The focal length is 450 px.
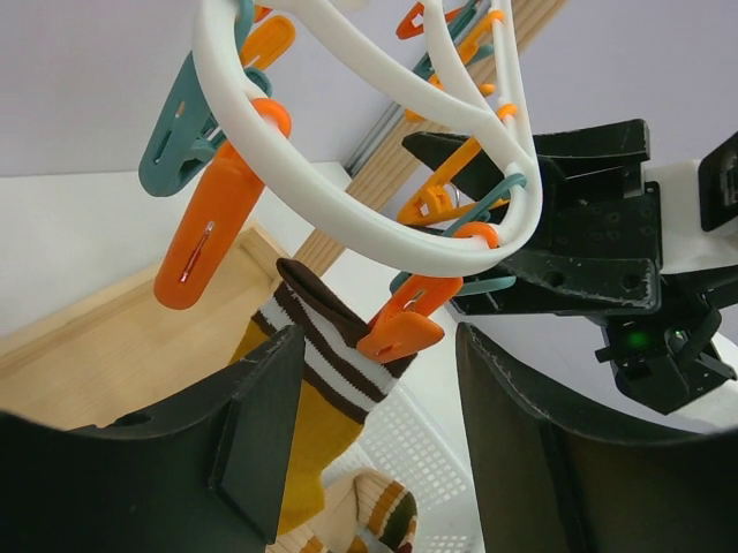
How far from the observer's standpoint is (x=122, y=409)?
46.8cm

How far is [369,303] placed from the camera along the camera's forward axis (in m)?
0.800

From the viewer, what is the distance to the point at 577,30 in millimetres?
729

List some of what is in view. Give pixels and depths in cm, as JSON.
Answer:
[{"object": "orange peg", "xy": [400, 330], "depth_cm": 16.4}, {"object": "dark-and-white striped cuff", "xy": [337, 343], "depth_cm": 18.6}]

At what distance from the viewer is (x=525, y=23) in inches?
15.25

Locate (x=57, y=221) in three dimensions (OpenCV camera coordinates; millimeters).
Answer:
(-390, -68, 547)

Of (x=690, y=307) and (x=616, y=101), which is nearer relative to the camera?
(x=690, y=307)

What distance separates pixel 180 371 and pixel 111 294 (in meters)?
0.116

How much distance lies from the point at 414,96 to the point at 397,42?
2.327ft

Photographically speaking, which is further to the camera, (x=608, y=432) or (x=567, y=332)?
(x=567, y=332)

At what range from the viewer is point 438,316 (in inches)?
35.31

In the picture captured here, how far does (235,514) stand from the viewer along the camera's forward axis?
8.3cm

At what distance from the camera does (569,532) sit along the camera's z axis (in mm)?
64

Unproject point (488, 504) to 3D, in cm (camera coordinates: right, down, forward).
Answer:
(2.6, 5.3, 10.3)

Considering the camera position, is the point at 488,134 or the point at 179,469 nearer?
the point at 179,469

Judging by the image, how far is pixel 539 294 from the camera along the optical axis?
232mm

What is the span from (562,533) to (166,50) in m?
0.624

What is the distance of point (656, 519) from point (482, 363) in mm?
63
